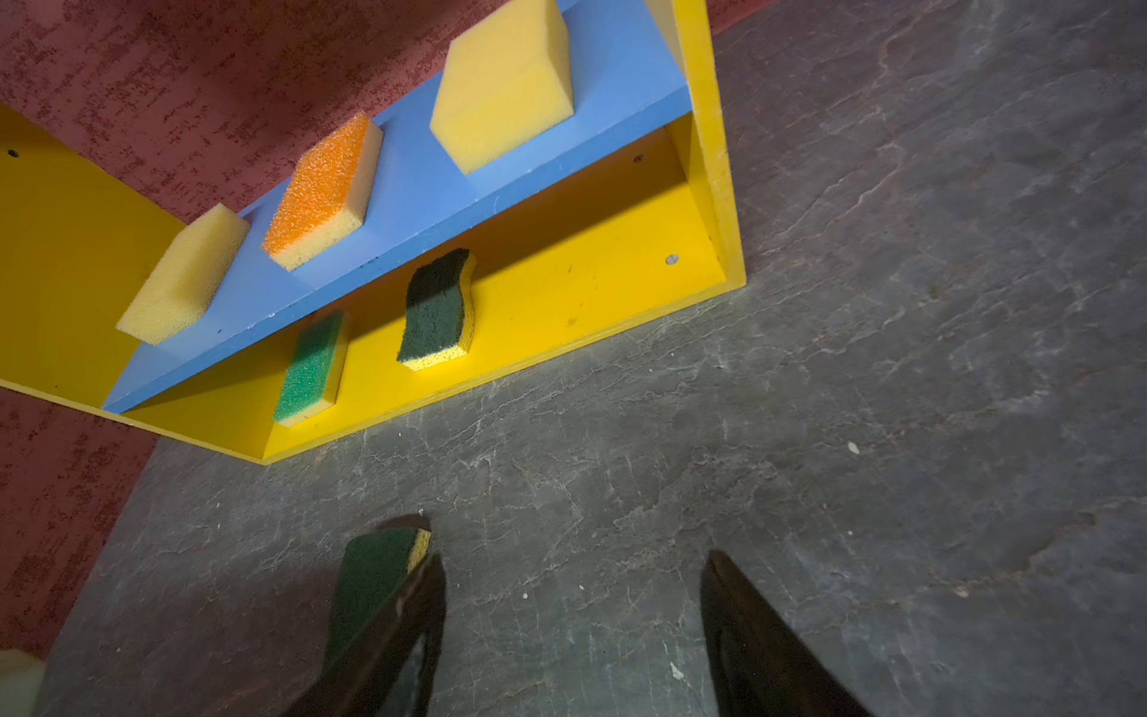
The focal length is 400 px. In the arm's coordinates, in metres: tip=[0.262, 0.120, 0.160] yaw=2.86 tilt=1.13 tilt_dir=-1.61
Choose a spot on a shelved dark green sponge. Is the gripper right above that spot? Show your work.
Shelved dark green sponge: at (439, 309)
Going straight down, the gripper lands at: (703, 618)
Offset right in the picture ≈ -0.185 m
Offset up in the picture ≈ 0.226 m
Picture right, in the arm's axes = (cos(yaw), sin(yaw)) = (cos(2.86), sin(2.86)) = (-0.961, 0.278)
Picture up, in the arm's axes = (-sin(yaw), cos(yaw)) = (-0.278, -0.961)
Move = offset right · picture right + offset up · picture up = -0.185 · (-0.961, 0.278) + 0.226 · (-0.278, -0.961) = (0.115, -0.269) m
New position = tip + move = (0.262, 0.120) + (0.115, -0.269) = (0.377, -0.149) m
Distance to move = √(0.115² + (-0.269)²) = 0.293 m
Lined up (within 0.02 m)? 0.293 ≥ 0.02, so no
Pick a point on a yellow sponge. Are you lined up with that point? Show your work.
Yellow sponge: at (508, 88)
Going straight down, the gripper lands at: (703, 618)
Offset right in the picture ≈ -0.020 m
Offset up in the picture ≈ 0.196 m
Picture right, in the arm's axes = (cos(yaw), sin(yaw)) = (cos(2.86), sin(2.86)) = (-0.961, 0.278)
Picture up, in the arm's axes = (-sin(yaw), cos(yaw)) = (-0.278, -0.961)
Move = offset right · picture right + offset up · picture up = -0.020 · (-0.961, 0.278) + 0.196 · (-0.278, -0.961) = (-0.035, -0.194) m
New position = tip + move = (0.262, 0.120) + (-0.035, -0.194) = (0.227, -0.074) m
Distance to move = √((-0.035)² + (-0.194)²) = 0.197 m
Lined up (within 0.02 m)? 0.197 ≥ 0.02, so no
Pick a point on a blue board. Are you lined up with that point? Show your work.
Blue board: at (631, 91)
Going straight down, the gripper lands at: (703, 618)
Offset right in the picture ≈ 0.033 m (measured in the arm's xy plane; from this camera angle, the point appears left of the landing spot)
Offset up in the picture ≈ 0.192 m
Picture right, in the arm's axes = (cos(yaw), sin(yaw)) = (cos(2.86), sin(2.86)) = (-0.961, 0.278)
Picture up, in the arm's axes = (-sin(yaw), cos(yaw)) = (-0.278, -0.961)
Move = offset right · picture right + offset up · picture up = 0.033 · (-0.961, 0.278) + 0.192 · (-0.278, -0.961) = (-0.085, -0.175) m
New position = tip + move = (0.262, 0.120) + (-0.085, -0.175) = (0.177, -0.055) m
Distance to move = √((-0.085)² + (-0.175)²) = 0.195 m
Lined up (within 0.02 m)? 0.195 ≥ 0.02, so no
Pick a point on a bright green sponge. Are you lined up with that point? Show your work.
Bright green sponge: at (308, 394)
Going straight down, the gripper lands at: (703, 618)
Offset right in the picture ≈ -0.349 m
Offset up in the picture ≈ 0.184 m
Picture right, in the arm's axes = (cos(yaw), sin(yaw)) = (cos(2.86), sin(2.86)) = (-0.961, 0.278)
Picture up, in the arm's axes = (-sin(yaw), cos(yaw)) = (-0.278, -0.961)
Move = offset right · picture right + offset up · picture up = -0.349 · (-0.961, 0.278) + 0.184 · (-0.278, -0.961) = (0.284, -0.274) m
New position = tip + move = (0.262, 0.120) + (0.284, -0.274) = (0.546, -0.154) m
Distance to move = √(0.284² + (-0.274)²) = 0.395 m
Lined up (within 0.02 m)? 0.395 ≥ 0.02, so no
